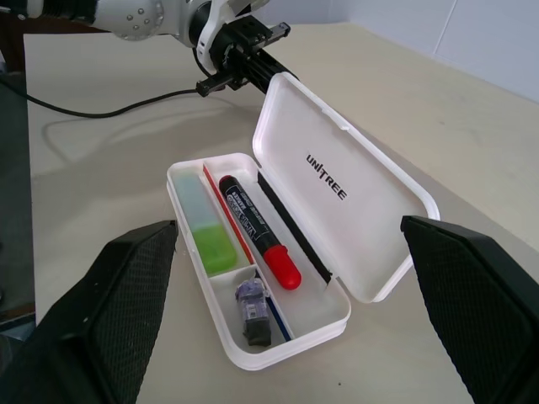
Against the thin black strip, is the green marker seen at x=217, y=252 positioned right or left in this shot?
left

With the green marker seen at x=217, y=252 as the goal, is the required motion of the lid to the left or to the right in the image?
left

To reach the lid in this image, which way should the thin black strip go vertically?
up

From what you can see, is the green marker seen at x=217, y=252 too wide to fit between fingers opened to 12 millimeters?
yes

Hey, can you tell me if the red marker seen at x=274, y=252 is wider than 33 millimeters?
no

